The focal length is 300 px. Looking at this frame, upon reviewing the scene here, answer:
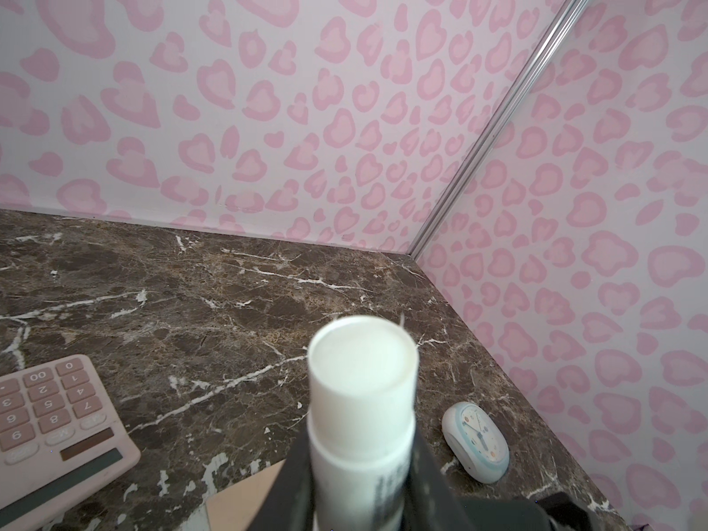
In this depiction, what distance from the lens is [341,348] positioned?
0.063 m

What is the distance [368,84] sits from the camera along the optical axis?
574mm

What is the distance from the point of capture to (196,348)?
383mm

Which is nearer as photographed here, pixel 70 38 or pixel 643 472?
pixel 70 38

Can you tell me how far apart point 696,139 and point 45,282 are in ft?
3.307

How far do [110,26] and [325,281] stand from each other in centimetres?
46.5

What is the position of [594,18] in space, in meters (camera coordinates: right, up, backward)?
(0.517, 0.495, -0.630)

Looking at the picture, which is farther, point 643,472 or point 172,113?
point 643,472

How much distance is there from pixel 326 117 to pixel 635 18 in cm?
63.9

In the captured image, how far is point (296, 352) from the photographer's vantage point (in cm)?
45.2

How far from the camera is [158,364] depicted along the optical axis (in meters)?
0.349

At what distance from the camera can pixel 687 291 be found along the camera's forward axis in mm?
513

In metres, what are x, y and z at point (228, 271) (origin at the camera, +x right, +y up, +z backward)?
(-0.214, -0.010, -0.509)

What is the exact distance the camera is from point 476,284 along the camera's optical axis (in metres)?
0.813

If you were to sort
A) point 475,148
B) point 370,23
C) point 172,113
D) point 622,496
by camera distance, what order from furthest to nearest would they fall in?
point 475,148
point 622,496
point 370,23
point 172,113

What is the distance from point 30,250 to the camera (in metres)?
0.380

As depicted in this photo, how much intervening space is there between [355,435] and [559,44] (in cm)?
92.7

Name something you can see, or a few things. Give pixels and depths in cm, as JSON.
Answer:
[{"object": "white glue stick", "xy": [363, 390], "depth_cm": 5.6}]
